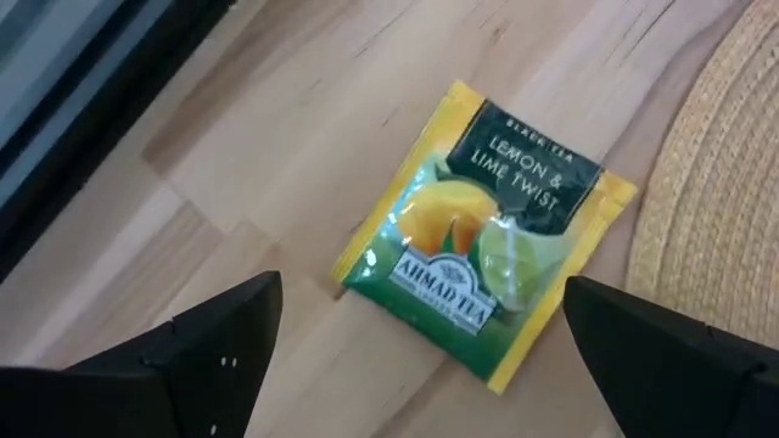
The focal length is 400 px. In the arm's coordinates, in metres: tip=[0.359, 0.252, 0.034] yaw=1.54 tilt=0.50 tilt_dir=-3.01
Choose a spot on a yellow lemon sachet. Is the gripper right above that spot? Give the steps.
Yellow lemon sachet: pixel (480, 231)
Going straight down, the gripper lands at: (429, 289)
Offset right in the image ≈ 0.015 m
Offset up in the image ≈ 0.018 m
Image right, in the arm's axes = (cos(yaw), sin(yaw)) = (cos(1.54), sin(1.54)) = (0.031, 1.000)
Image up, in the arm's axes = (-sin(yaw), cos(yaw)) = (-1.000, 0.031)
Move = offset right * image right + offset up * image up = 0.015 * (0.031, 1.000) + 0.018 * (-1.000, 0.031) = (-0.018, 0.016) m
New position = tip + move = (0.359, 0.252) + (-0.018, 0.016) = (0.341, 0.268) m
Length of the move = sqrt((-0.018)^2 + 0.016^2) = 0.024 m
Lined up (within 0.02 m)? 0.024 >= 0.02, so no
